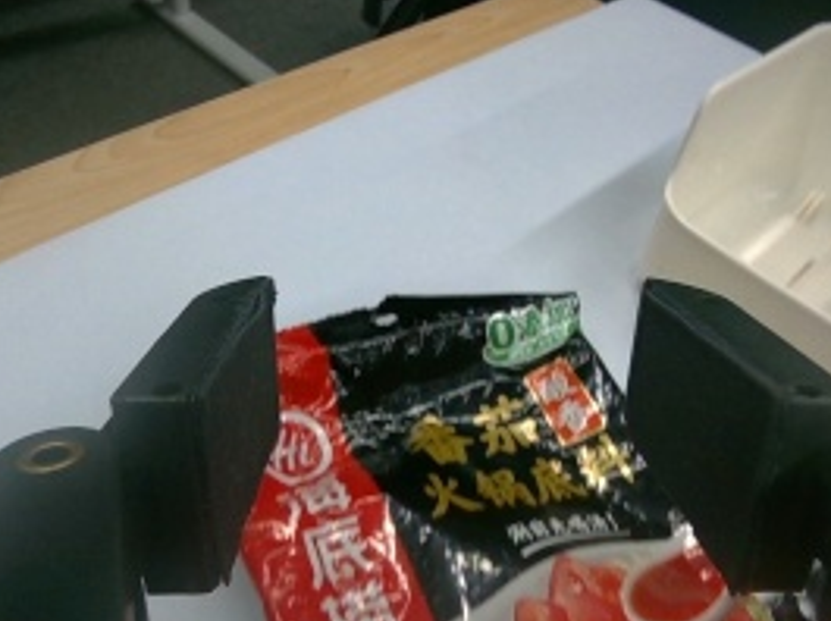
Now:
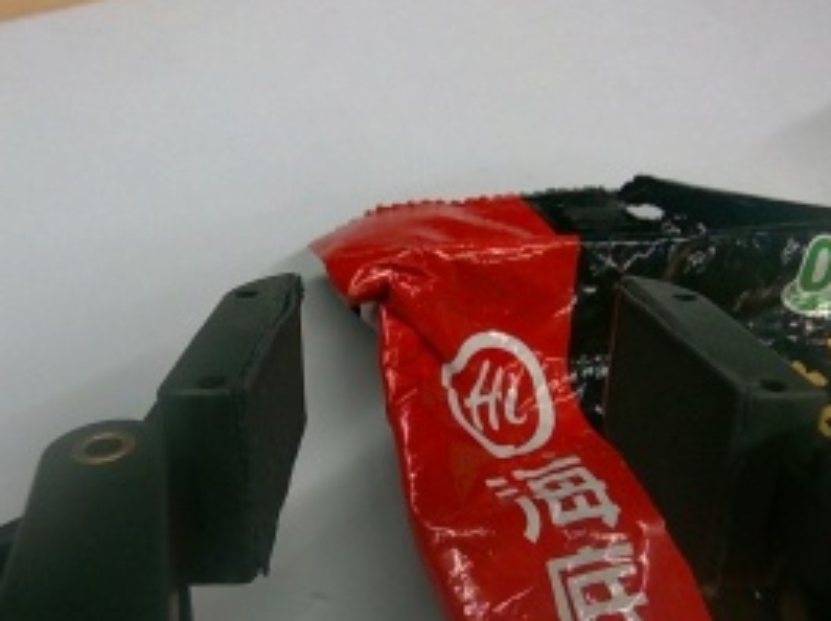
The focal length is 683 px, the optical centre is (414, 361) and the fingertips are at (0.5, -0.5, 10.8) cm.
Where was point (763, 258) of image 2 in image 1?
[454, 338]
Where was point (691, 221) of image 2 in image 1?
[417, 321]
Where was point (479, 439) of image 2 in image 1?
[276, 476]
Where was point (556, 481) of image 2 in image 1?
[317, 490]
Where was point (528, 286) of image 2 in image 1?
[300, 382]
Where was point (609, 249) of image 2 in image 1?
[348, 352]
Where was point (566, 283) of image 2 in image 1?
[324, 377]
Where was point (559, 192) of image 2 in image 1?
[334, 317]
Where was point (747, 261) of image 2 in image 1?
[446, 341]
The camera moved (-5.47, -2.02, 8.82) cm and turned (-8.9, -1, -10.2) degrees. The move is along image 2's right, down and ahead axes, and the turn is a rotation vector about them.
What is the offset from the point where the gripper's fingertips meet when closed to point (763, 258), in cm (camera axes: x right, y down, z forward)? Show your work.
In image 1: (454, 338)
Lens distortion: small
Without the rotation = (454, 338) rotated by (8.9, 1, 10.2) degrees = (480, 240)
Parallax in x = 480 - 763 = -283 px
Pixels from centre = 480 - 414 = 66 px
Depth = (focal length × move right - pixels from centre × move ahead) / parallax = (683 × (-5.47) - 66 × 8.82) / (-283) = (-3736.01 - 582.12) / (-283) = -4318.13 / (-283) = 15.3 cm
Right of the camera = (x - centre x) × depth / focal length = (763 - 414) × 15.3 / 683 = 7.8 cm
Down from the camera = (y - centre y) × depth / focal length = (258 - 361) × 15.3 / 683 = -2.3 cm
From the fingertips = (right, down, depth) - fingertips = (7.8, -2.3, 15.3) - (0.5, -0.5, 10.8) = (7.3, -1.8, 4.5) cm
Between the fingers? no
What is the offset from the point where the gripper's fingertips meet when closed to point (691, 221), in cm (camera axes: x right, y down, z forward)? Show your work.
In image 1: (417, 321)
Lens distortion: small
Without the rotation = (417, 321) rotated by (8.9, 1, 10.2) degrees = (446, 216)
Parallax in x = 446 - 691 = -245 px
Pixels from centre = 446 - 414 = 32 px
Depth = (focal length × move right - pixels from centre × move ahead) / parallax = (683 × (-5.47) - 32 × 8.82) / (-245) = (-3736.01 - 282.24) / (-245) = -4018.25 / (-245) = 16.4 cm
Right of the camera = (x - centre x) × depth / focal length = (691 - 414) × 16.4 / 683 = 6.7 cm
Down from the camera = (y - centre y) × depth / focal length = (221 - 361) × 16.4 / 683 = -3.4 cm
From the fingertips = (right, down, depth) - fingertips = (6.7, -3.4, 16.4) - (0.5, -0.5, 10.8) = (6.2, -2.9, 5.6) cm
Between the fingers? no
